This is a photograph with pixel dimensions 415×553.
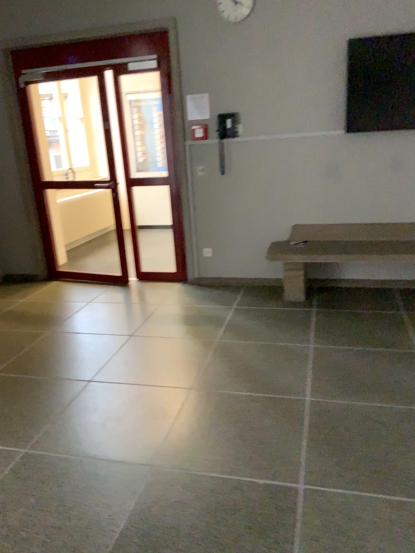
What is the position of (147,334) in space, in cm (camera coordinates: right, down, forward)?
(-47, 50, 356)

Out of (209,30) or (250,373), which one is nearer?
(250,373)

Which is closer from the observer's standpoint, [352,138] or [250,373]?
[250,373]

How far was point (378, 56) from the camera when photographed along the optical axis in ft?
12.0

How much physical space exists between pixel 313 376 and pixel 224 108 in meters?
2.58

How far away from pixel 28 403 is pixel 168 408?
854mm

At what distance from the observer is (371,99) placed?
375cm

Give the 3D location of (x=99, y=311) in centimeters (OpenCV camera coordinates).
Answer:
(-96, 36, 409)

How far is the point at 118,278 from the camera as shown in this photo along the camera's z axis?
4844 millimetres

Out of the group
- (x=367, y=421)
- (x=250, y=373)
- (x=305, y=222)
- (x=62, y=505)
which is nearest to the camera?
(x=62, y=505)

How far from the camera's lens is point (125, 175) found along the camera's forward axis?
4602 mm

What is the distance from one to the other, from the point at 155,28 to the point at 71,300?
2.63 meters

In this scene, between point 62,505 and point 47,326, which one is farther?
point 47,326

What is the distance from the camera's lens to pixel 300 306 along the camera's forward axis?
3912 mm

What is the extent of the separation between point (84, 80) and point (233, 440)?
379cm

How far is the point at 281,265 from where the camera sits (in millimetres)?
4137

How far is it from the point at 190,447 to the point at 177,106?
10.3ft

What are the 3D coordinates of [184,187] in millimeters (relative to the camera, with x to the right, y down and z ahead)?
(-224, -808, 4469)

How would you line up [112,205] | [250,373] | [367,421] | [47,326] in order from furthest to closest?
[112,205] → [47,326] → [250,373] → [367,421]

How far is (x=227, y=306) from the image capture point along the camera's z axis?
403cm

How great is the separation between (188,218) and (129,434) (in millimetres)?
2597

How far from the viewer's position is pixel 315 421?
2.37m

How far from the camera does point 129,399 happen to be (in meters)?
2.69
